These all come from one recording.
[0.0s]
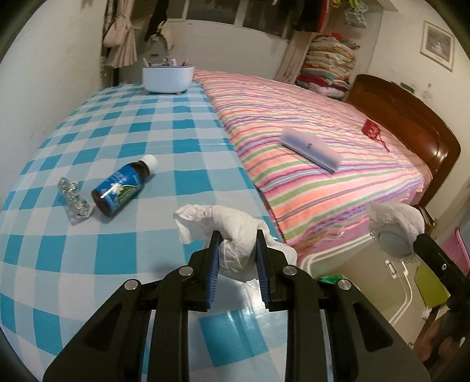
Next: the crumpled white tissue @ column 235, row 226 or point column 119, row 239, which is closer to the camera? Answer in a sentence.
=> That would be the crumpled white tissue @ column 235, row 226.
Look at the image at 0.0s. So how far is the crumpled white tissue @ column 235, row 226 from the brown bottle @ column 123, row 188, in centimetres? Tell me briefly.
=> Best guess: 17.2 cm.
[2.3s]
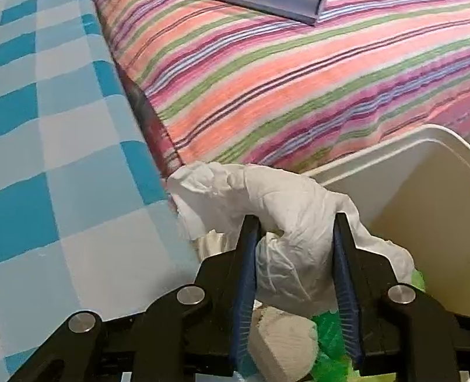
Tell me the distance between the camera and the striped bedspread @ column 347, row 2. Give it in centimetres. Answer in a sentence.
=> It's roughly 38.2 cm from the lens.
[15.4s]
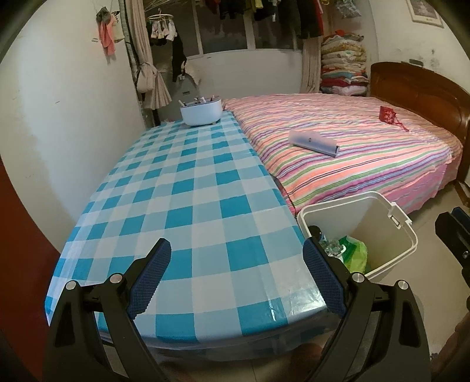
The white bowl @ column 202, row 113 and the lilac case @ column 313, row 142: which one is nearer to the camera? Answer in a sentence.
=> The closer one is the lilac case.
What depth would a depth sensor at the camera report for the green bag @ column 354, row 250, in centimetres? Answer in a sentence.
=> The depth is 30.1 cm.
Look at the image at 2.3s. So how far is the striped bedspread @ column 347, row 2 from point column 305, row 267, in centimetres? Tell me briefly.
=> Roughly 38.7 cm in a straight line.
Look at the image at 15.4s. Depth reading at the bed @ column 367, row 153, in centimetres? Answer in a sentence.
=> That's 45.9 cm.
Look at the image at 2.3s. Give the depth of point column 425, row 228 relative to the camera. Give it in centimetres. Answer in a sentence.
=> I'd say 29.2 cm.
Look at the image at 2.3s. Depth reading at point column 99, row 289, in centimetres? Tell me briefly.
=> Somewhere near 17.8 cm.
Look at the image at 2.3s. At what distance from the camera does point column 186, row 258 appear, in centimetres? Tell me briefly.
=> Maybe 19.3 cm.
